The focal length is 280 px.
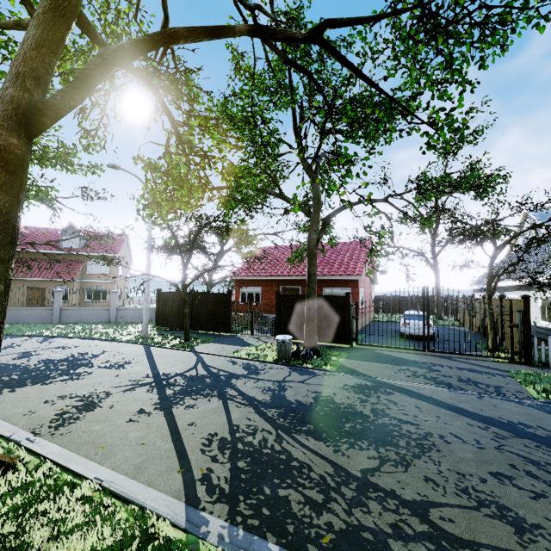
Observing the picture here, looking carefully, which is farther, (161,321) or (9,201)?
(161,321)

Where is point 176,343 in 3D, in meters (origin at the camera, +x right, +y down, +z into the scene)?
(-4.99, 3.39, 13.81)

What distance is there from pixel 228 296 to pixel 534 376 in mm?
13613

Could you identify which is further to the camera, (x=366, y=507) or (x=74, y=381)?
(x=74, y=381)

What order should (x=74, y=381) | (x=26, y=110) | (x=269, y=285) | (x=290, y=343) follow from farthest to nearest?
(x=269, y=285)
(x=290, y=343)
(x=74, y=381)
(x=26, y=110)

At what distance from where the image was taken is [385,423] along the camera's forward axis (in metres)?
5.75

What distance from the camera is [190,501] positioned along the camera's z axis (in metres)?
3.55

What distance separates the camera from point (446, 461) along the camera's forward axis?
14.7 feet

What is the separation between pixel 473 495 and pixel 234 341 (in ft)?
38.2

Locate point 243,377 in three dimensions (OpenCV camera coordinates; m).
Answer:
(-1.01, 3.20, 8.65)

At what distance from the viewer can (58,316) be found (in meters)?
20.4

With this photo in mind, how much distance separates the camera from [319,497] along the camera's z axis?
3.63m

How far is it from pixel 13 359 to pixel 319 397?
1135cm

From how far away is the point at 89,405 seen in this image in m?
6.32

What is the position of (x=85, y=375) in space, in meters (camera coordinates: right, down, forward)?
(-5.85, 3.09, 8.49)

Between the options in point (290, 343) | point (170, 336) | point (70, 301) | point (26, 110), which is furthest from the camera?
point (70, 301)

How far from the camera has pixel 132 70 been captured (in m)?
4.67

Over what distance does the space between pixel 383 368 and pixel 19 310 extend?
79.8 ft

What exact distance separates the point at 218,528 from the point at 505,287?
73.2 ft

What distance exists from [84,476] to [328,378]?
21.5 feet

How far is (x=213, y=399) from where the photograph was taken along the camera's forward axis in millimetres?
6801

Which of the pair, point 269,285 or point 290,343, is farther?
point 269,285

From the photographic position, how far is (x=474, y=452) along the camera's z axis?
4.73 meters
